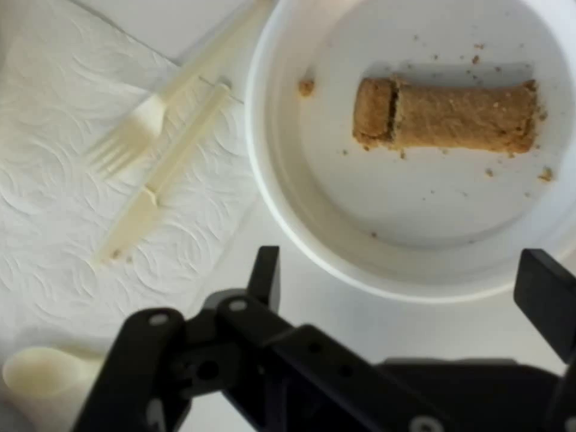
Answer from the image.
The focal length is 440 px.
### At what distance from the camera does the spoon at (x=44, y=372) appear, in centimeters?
31.4 cm

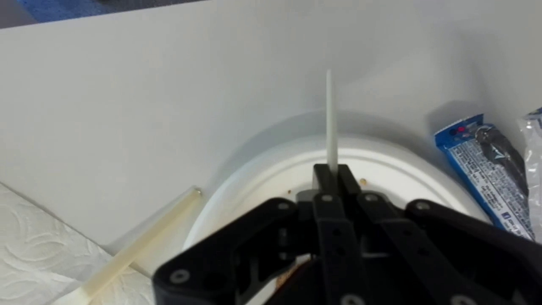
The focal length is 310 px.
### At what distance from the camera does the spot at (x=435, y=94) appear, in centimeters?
25.1 cm

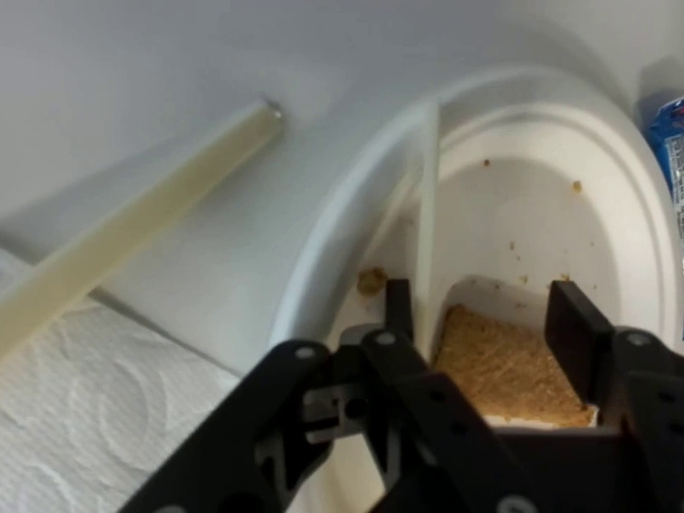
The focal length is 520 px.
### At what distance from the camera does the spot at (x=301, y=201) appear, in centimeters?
14.9 cm

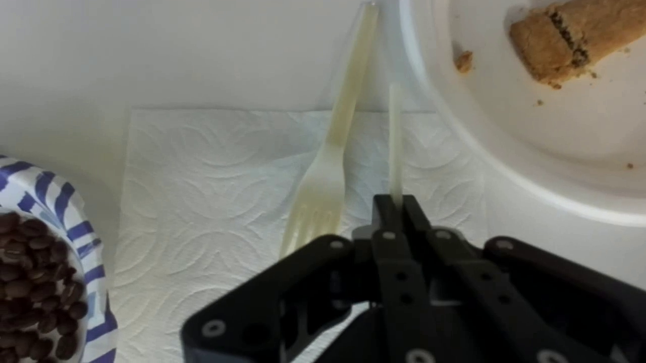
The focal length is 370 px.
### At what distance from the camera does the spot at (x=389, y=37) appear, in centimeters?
20.2 cm

